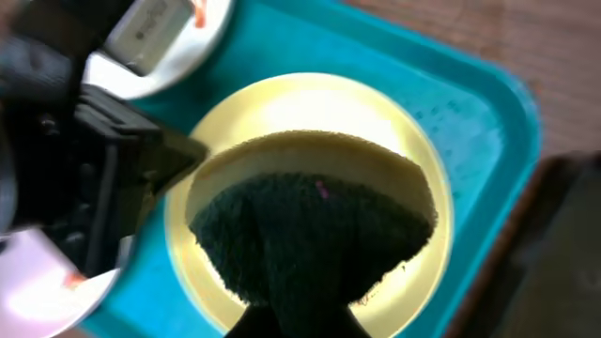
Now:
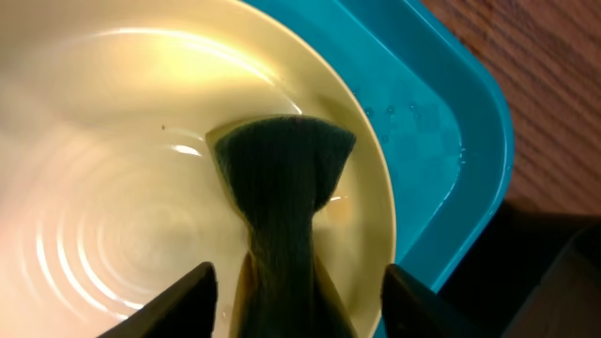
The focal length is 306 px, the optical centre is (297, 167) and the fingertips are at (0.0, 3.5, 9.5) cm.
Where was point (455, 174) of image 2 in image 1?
[498, 142]
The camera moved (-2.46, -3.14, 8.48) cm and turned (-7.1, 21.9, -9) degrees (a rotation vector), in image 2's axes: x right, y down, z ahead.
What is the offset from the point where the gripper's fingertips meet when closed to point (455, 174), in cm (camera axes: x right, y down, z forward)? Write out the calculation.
Match in image 1: (498, 142)
Lens distortion: small
Corrected for the turn = (498, 142) rotated by (7.1, -21.9, 9) degrees = (364, 129)
Parallax in x = 364 - 455 = -91 px
Pixels from centre = 364 - 297 = 67 px
Depth = (focal length × move right - pixels from centre × move ahead) / parallax = (306 × (-2.46) - 67 × 8.48) / (-91) = (-752.76 - 568.16) / (-91) = -1320.92 / (-91) = 14.5 cm
Right of the camera = (x - centre x) × depth / focal length = (455 - 297) × 14.5 / 306 = 7.5 cm
Down from the camera = (y - centre y) × depth / focal length = (174 - 167) × 14.5 / 306 = 0.3 cm
Offset = (right, down, depth) - fingertips = (7.5, 0.3, 14.5) - (0.0, 3.5, 9.5) = (7.5, -3.2, 5.0) cm
Would closing now pinch that exact spot? no
